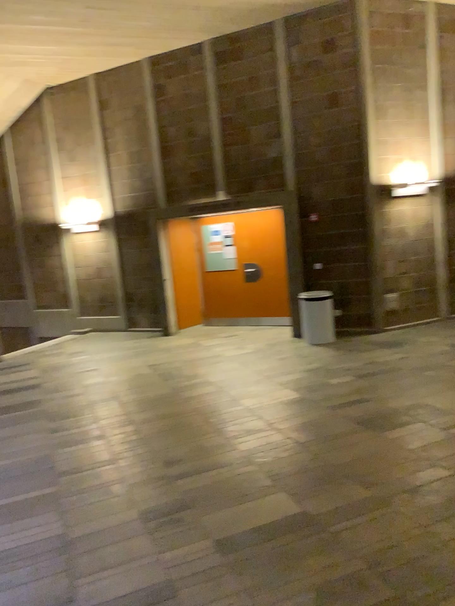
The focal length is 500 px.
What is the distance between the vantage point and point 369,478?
3.31 metres

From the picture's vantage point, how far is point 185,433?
4.39 metres

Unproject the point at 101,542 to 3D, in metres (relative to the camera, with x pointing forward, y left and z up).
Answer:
(2.90, 0.72, -1.42)

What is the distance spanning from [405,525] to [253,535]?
838 mm

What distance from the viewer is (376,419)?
14.0 feet

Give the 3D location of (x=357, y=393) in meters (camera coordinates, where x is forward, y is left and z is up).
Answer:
(4.92, -1.28, -0.95)

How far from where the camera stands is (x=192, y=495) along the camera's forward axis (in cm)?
332

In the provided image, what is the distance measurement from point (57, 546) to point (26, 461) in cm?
134

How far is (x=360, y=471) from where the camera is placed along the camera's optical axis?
11.2ft

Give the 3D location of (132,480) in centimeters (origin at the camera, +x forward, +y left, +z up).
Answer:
(360, 67, -132)

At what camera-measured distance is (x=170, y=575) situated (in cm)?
258

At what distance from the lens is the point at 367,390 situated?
4949mm

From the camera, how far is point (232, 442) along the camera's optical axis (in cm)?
409

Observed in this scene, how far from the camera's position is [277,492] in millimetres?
3254
